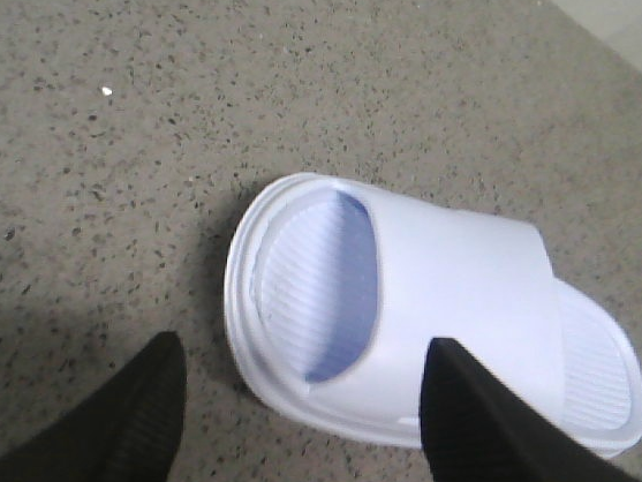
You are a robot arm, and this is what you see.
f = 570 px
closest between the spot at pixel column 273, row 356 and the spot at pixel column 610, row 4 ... the spot at pixel column 273, row 356
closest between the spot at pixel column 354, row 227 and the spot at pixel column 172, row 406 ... the spot at pixel column 172, row 406
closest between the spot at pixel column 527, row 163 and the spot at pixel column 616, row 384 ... the spot at pixel column 616, row 384
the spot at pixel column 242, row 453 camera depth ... 7.7 inches
